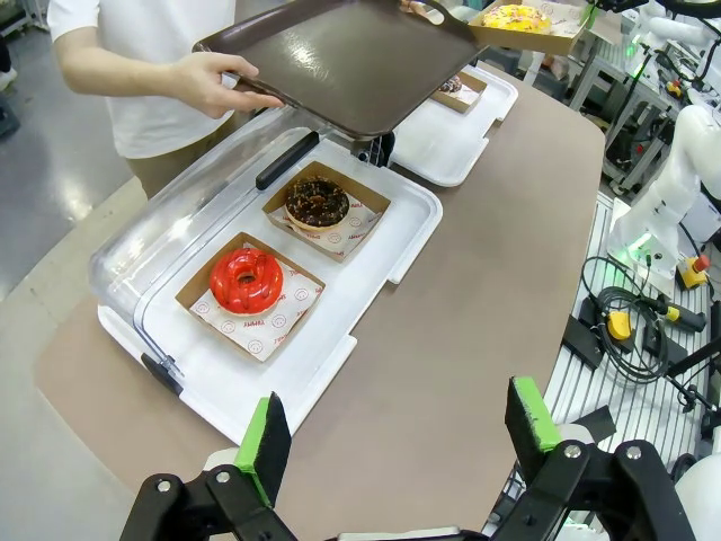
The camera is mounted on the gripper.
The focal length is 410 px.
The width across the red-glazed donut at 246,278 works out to 0.091 m.
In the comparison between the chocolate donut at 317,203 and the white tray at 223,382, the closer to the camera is the white tray.
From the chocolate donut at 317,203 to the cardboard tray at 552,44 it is 0.389 m.
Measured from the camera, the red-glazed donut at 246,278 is 0.497 m away.
